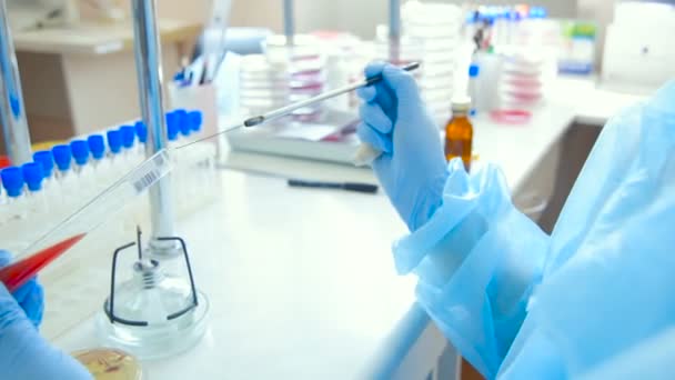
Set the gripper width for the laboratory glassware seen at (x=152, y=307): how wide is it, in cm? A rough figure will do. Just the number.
11
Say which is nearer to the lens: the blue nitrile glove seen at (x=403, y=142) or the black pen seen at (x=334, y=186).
blue nitrile glove
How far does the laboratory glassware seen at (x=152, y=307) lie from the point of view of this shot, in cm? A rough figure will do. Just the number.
96
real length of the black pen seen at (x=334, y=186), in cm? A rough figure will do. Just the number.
12
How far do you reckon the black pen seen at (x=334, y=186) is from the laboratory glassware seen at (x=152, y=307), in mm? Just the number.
416
